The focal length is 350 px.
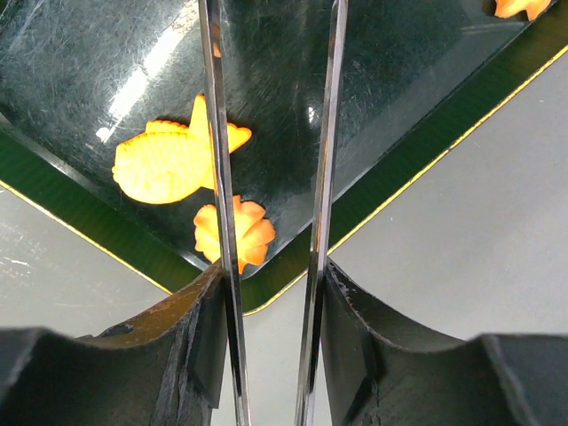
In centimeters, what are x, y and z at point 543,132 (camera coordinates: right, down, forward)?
(13.7, -4.4, 18.1)

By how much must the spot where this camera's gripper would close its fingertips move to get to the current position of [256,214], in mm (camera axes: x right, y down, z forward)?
(-10, -21, 32)

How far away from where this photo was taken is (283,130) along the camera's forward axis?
0.550ft

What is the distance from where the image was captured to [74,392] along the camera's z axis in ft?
0.12

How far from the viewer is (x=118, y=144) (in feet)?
0.54

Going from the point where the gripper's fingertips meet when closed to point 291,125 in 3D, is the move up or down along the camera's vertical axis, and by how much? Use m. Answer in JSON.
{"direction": "up", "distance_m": 0.064}

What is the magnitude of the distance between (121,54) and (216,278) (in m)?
0.11

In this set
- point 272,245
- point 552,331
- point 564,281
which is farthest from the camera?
point 552,331

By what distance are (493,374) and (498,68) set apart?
6.65 inches

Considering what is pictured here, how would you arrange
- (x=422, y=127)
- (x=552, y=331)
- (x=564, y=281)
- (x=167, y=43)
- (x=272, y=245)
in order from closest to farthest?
(x=167, y=43) → (x=422, y=127) → (x=272, y=245) → (x=564, y=281) → (x=552, y=331)

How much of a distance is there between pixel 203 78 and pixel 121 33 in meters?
0.04

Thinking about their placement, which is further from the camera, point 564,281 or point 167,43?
point 564,281

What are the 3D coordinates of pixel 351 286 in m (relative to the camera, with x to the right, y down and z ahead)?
(0.021, 0.022, 0.107)

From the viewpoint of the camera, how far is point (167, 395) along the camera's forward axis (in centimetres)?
6.1

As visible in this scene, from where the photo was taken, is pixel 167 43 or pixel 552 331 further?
pixel 552 331

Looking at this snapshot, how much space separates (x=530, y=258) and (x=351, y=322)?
19.8 centimetres

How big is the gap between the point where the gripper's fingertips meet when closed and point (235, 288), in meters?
0.02

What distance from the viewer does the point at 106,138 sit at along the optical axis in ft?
0.54

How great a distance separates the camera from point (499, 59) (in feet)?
0.52

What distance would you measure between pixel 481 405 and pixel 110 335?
6.4cm

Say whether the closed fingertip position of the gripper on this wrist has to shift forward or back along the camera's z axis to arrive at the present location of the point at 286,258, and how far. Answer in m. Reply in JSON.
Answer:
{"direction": "forward", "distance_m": 0.044}

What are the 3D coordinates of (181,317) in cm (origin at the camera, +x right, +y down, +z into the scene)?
(-2.4, 2.4, 8.2)

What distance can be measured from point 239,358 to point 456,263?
0.15 m

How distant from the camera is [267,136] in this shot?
6.64 inches

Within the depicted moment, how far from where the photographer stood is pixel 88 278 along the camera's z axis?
204mm

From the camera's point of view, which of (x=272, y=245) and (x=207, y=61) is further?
(x=272, y=245)

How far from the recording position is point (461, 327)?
24.1 centimetres
